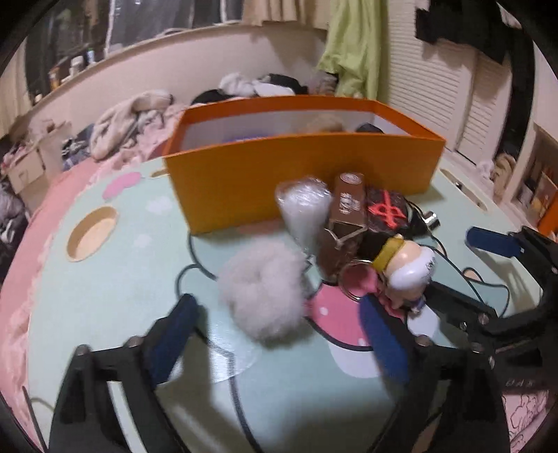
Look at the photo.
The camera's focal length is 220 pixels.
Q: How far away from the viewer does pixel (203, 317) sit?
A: 11.5 cm
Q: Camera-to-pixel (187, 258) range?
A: 14.4 cm
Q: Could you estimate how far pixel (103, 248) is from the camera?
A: 14.8 cm
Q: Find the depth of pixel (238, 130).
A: 21.2 cm
